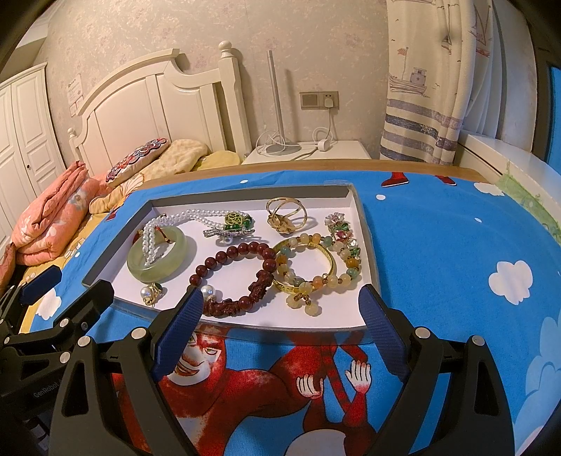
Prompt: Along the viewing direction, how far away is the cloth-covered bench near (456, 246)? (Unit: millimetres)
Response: 181 mm

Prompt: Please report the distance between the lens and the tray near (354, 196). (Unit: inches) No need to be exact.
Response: 9 in

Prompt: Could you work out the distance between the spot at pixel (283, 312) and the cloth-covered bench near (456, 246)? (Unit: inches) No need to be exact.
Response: 8 in

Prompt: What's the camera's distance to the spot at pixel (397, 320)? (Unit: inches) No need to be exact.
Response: 3 in

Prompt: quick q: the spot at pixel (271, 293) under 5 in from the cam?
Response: No

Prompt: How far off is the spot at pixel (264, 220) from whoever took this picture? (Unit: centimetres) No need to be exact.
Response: 25 cm

